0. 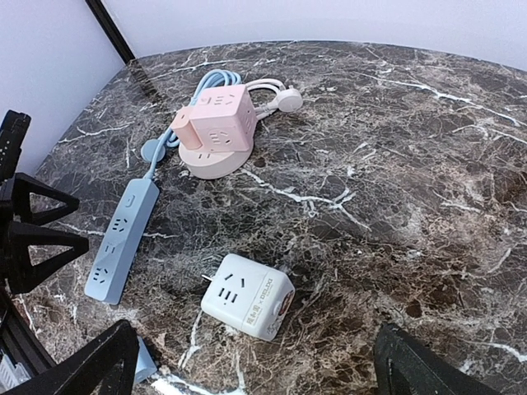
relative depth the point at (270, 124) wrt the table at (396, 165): 9.3 centimeters
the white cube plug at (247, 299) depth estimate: 20.9 centimeters
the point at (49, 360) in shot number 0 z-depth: 27.7 centimeters
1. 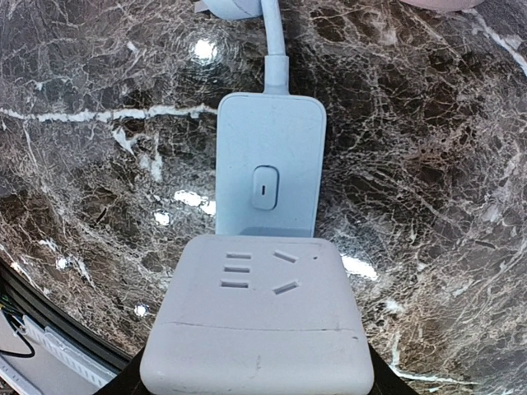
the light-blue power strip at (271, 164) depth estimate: 11.2 centimeters
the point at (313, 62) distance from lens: 12.0 centimeters
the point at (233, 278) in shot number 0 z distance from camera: 22.3 centimeters
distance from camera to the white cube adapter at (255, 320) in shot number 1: 6.4 centimeters
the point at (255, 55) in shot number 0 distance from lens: 53.0 centimeters
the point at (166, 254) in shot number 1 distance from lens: 17.2 centimeters
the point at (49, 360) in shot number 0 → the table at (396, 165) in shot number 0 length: 52.7 centimeters
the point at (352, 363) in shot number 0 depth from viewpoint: 20.7 centimeters
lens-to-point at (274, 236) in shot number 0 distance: 29.9 centimeters
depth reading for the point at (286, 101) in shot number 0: 37.8 centimeters
